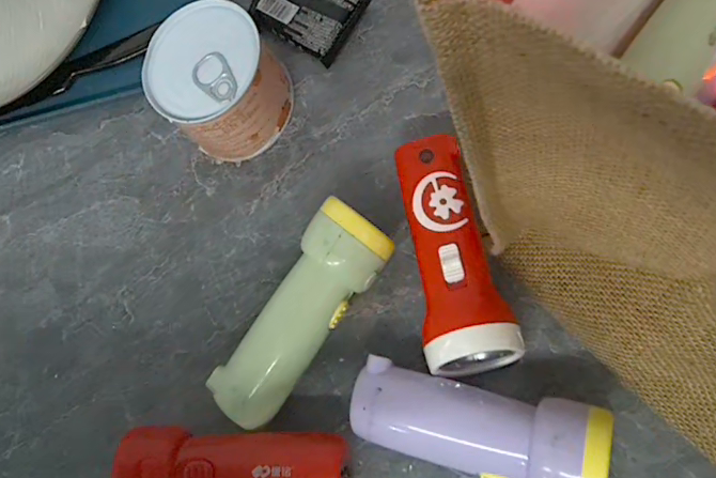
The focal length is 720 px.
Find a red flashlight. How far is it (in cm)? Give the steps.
Pixel: (253, 475)
Edges: (112, 475), (347, 475)
Size in the image = 347 - 112 = 235 px
Actual size ≈ 12.2 cm
Distance from the camera = focal length · actual size / size in the image = 720 · 12.2 / 235 = 37.4 cm
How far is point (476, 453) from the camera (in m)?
0.330
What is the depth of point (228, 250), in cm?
44.1
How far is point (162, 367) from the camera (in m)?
0.427
